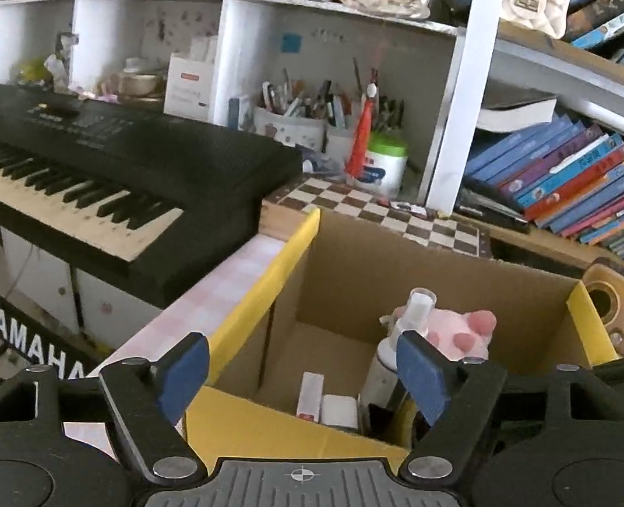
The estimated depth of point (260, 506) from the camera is 5.3cm.
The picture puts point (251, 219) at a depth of 54.6cm.
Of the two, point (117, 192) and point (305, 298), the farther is point (117, 192).
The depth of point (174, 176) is 56.1cm.
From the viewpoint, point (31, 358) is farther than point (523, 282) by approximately 47.3cm.
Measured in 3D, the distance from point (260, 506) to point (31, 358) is 98.7cm.
